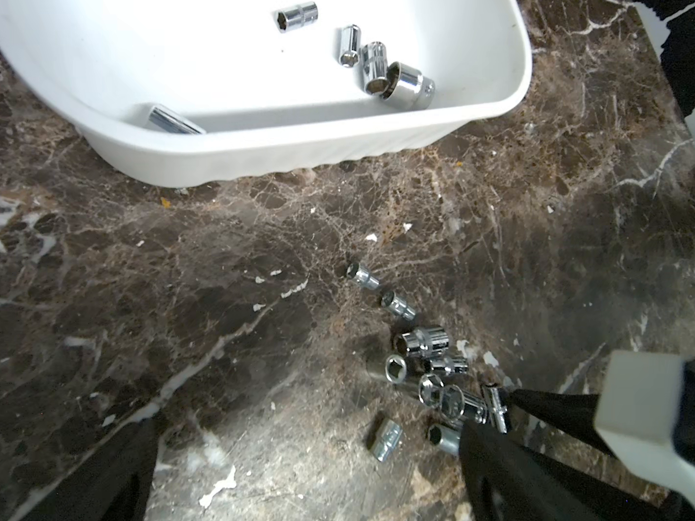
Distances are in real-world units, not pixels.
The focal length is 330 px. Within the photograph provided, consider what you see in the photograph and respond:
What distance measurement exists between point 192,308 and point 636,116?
48.9cm

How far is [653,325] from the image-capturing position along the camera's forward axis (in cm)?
32.6

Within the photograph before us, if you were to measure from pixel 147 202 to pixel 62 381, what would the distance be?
7.9 cm

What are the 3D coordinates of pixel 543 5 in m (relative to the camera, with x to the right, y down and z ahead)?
(0.197, -0.244, 0.351)

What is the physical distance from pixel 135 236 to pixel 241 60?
10.8 centimetres

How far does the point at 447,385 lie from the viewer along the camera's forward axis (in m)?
0.209

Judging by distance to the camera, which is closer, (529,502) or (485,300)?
(529,502)

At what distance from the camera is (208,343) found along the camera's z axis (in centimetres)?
15.0

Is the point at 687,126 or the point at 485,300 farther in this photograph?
the point at 687,126

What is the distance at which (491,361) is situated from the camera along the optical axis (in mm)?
231

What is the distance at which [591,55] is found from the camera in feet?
1.230

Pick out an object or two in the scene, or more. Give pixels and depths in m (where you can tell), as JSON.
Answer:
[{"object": "storage box", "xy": [307, 139]}, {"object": "short socket", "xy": [384, 439], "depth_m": 0.175}]

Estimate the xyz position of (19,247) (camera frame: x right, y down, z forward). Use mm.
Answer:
(-136, -5, 122)

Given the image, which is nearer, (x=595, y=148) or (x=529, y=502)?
(x=529, y=502)

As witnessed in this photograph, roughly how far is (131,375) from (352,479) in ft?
0.386

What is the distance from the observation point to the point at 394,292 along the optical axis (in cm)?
20.2

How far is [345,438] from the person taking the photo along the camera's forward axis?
173 mm

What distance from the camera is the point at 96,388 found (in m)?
0.127
